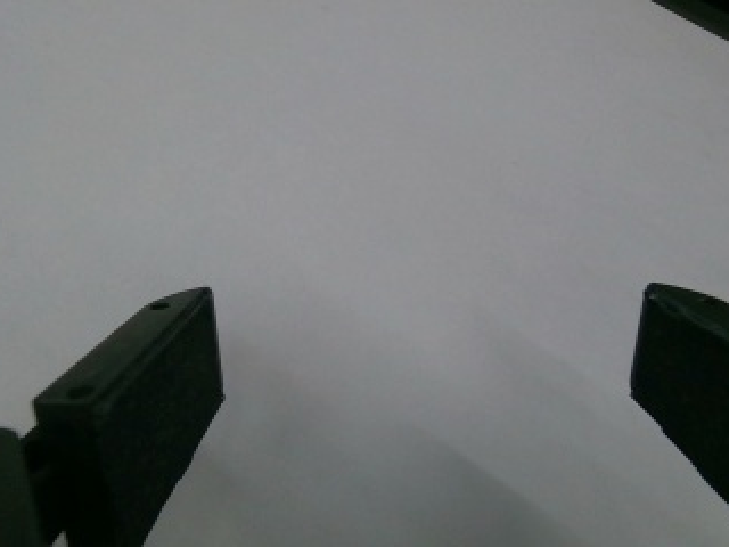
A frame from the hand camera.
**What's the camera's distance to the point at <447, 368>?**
0.141 meters

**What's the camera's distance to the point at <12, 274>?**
0.126 meters

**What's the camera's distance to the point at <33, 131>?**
0.155 meters

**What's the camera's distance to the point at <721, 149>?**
0.271 meters

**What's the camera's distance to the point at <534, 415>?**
0.139 meters

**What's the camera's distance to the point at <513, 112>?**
0.235 meters

